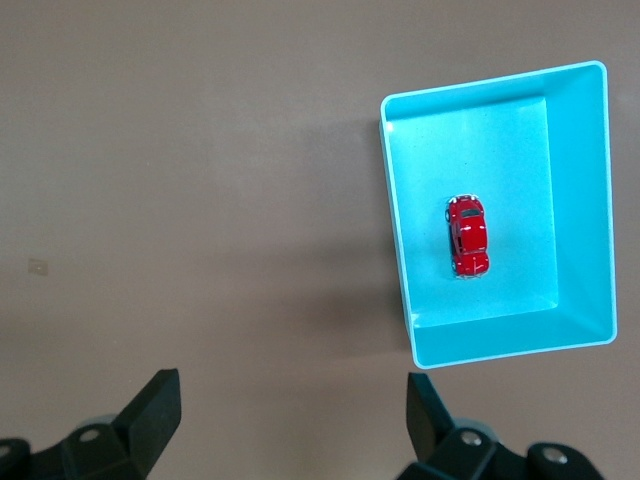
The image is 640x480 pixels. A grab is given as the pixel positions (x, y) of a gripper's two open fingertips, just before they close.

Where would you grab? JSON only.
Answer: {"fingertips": [[436, 233], [492, 239]]}

